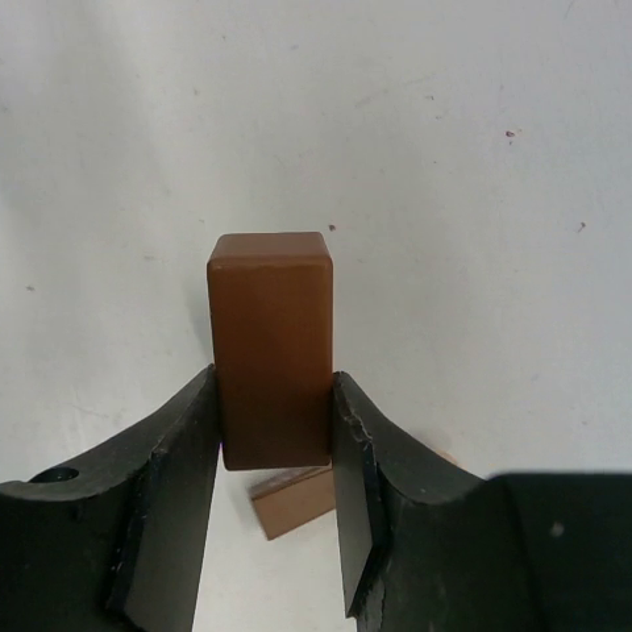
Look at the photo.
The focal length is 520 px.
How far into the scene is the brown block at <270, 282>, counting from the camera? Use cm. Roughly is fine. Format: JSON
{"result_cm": 12}
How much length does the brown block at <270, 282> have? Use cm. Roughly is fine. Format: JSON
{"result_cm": 6}
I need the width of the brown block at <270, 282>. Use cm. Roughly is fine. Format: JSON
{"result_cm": 3}
